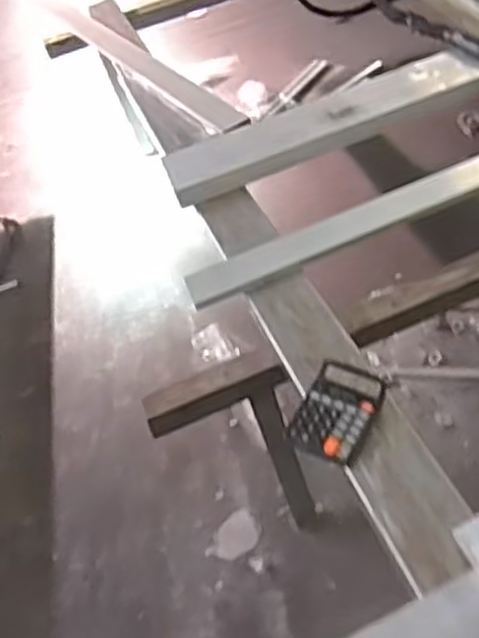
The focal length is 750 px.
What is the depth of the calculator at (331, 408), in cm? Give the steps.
Edge pixels: (358, 367), (316, 458)
True size ≈ 15.1 cm
Size in the image = √((358 - 316)² + (458 - 367)²) = 100 px
Depth = focal length · true size / size in the image = 750 · 15.1 / 100 = 113.2 cm
